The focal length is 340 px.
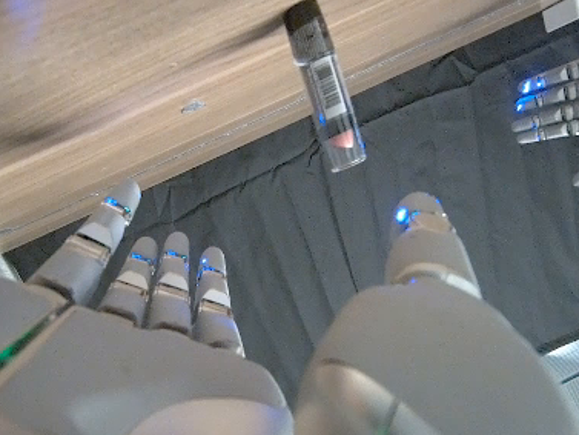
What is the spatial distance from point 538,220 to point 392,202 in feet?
1.369

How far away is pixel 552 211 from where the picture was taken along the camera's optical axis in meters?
1.048

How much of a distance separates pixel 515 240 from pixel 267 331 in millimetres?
717

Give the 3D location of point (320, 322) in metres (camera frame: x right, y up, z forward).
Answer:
(0.079, -0.276, 0.968)

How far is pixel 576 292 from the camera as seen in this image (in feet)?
3.628

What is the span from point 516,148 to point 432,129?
0.781 feet

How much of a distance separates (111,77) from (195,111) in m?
0.132

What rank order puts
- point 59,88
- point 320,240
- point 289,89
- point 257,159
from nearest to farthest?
point 59,88, point 289,89, point 257,159, point 320,240

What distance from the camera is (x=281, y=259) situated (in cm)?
89.5

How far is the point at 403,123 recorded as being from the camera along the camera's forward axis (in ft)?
2.946

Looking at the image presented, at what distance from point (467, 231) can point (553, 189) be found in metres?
0.239

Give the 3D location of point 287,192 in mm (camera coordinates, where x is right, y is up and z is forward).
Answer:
(-11, 53, 856)

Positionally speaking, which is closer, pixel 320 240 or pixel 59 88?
pixel 59 88

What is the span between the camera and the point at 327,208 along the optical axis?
2.942 ft

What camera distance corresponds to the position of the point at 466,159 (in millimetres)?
960

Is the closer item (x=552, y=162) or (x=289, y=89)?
(x=289, y=89)

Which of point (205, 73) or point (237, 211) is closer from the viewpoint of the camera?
point (205, 73)

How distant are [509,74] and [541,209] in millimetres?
350

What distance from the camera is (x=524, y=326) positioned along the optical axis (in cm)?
110.7

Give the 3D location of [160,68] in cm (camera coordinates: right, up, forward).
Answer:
(-6.2, 6.5, 16.0)

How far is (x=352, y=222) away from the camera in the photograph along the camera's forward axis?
926 millimetres

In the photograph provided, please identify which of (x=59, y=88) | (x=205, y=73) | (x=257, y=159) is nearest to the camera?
(x=59, y=88)

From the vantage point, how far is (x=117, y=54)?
0.128 meters
